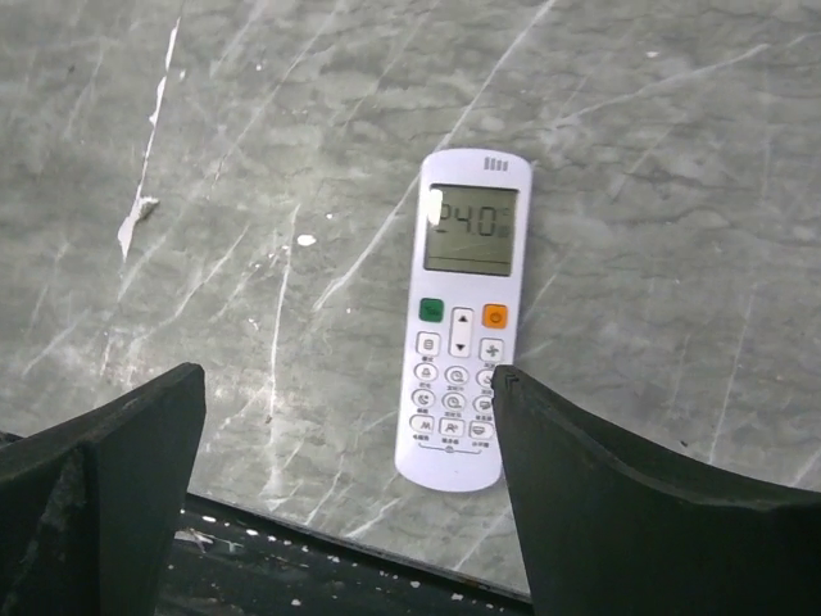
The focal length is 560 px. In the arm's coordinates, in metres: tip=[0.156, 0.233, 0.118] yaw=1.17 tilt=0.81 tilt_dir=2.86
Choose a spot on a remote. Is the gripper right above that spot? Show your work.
Remote: pixel (475, 180)
Going straight down, the gripper lands at: (386, 330)
Offset right in the picture ≈ 0.039 m
Offset up in the picture ≈ 0.065 m
Picture right, in the arm's axes = (cos(yaw), sin(yaw)) = (cos(1.17), sin(1.17)) = (0.390, 0.921)
Picture up, in the arm's axes = (-sin(yaw), cos(yaw)) = (-0.921, 0.390)
Move = offset right × picture right + offset up × picture up = 0.039 × (0.390, 0.921) + 0.065 × (-0.921, 0.390) = (-0.045, 0.061) m
Goal = tip + move = (0.156, 0.233) + (-0.045, 0.061) = (0.111, 0.294) m
Length of the move = √((-0.045)² + 0.061²) = 0.076 m
Lined up (within 0.02 m)? 0.076 ≥ 0.02, so no
